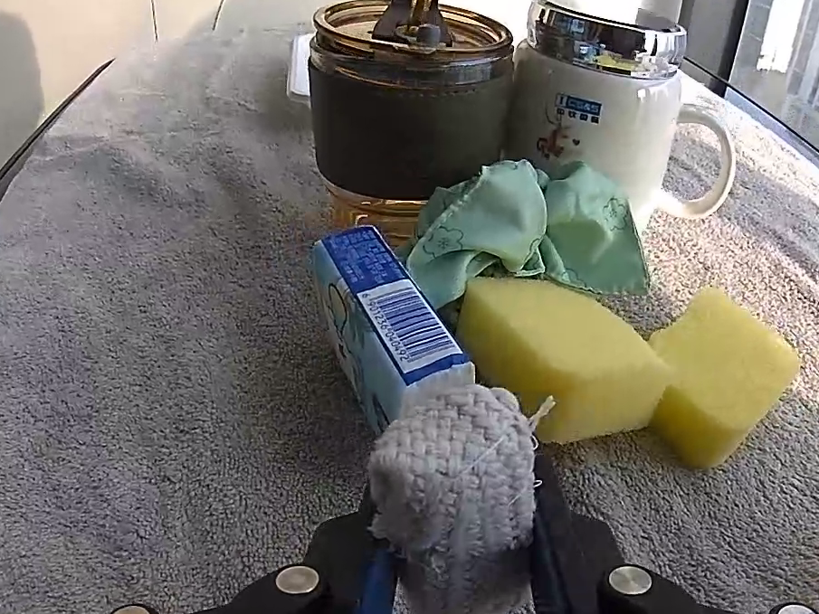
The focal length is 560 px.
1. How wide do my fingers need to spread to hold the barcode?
1.8 centimeters
